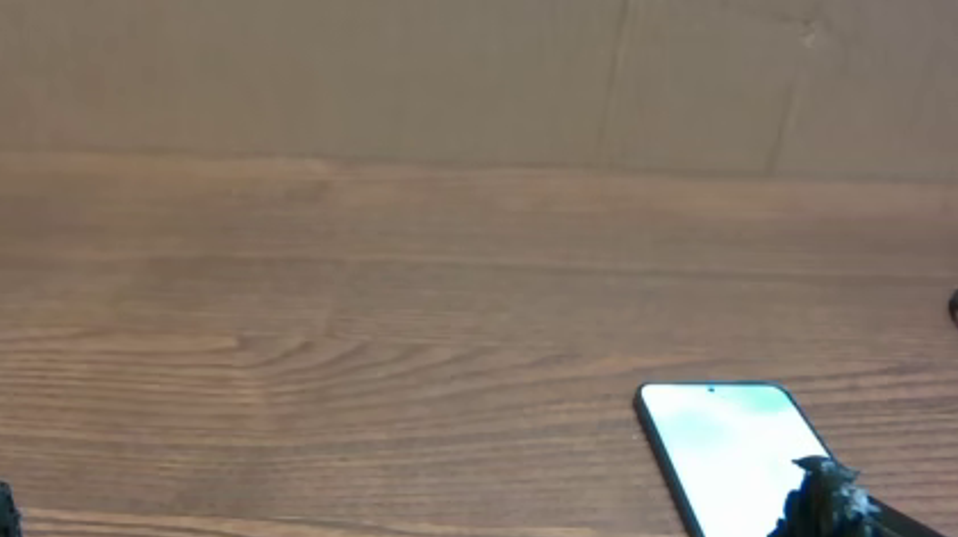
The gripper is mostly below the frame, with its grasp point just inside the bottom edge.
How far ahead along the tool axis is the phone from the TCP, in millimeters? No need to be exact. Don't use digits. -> two hundred one millimetres
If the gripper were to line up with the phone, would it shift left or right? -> right
